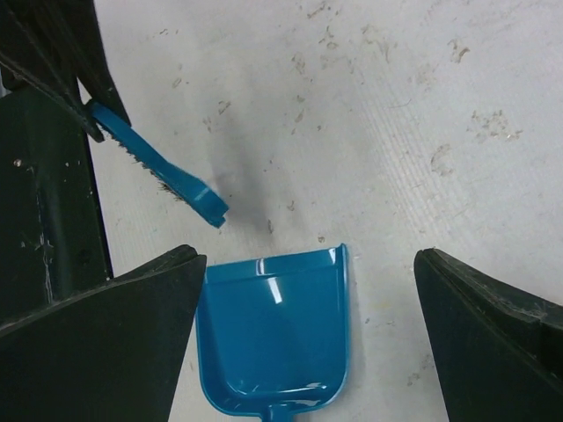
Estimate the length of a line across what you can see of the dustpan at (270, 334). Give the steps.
Physical span ≈ 12.0 cm
Endpoints: (197, 338), (349, 331)
Span in the image = √((349 - 197)² + (338 - 331)²) = 152 px
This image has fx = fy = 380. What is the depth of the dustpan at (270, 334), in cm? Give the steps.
Depth = focal length · physical span / span in the image = 380 · 12.0 / 152 = 30.0 cm
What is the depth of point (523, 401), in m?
0.074
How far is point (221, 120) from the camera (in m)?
0.348
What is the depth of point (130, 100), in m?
0.378
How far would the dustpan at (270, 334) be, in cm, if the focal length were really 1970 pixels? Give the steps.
Depth = focal length · physical span / span in the image = 1970 · 12.0 / 152 = 155.5 cm
